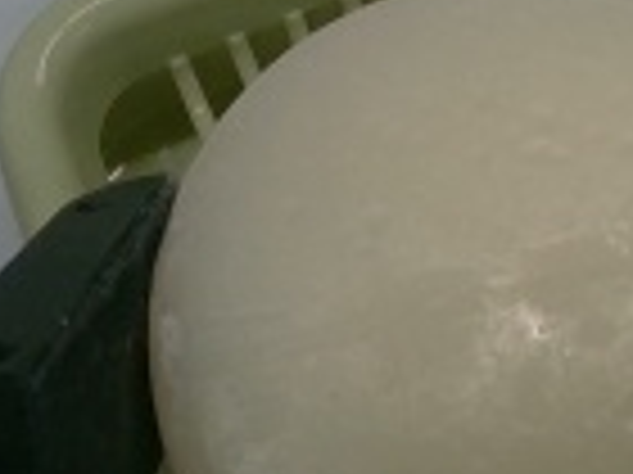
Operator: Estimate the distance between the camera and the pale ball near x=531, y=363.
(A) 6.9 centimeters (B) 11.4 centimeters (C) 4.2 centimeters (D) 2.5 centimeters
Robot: (A)
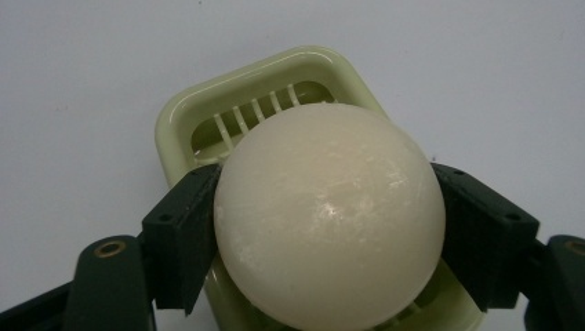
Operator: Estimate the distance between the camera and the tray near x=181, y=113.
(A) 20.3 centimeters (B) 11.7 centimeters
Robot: (B)
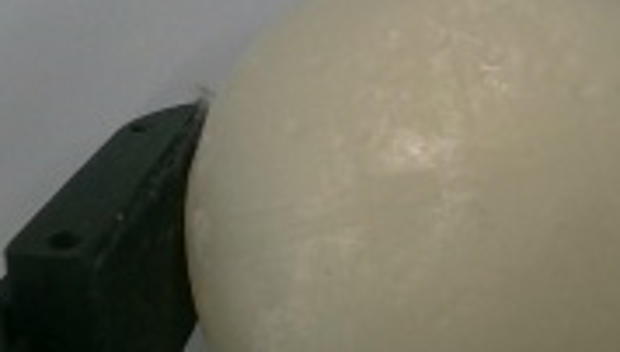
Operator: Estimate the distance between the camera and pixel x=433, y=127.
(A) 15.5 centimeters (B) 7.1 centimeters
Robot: (B)
